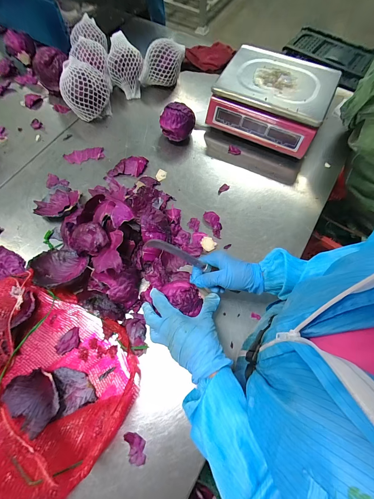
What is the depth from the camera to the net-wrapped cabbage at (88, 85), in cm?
68.2
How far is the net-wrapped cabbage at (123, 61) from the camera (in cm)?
74.2
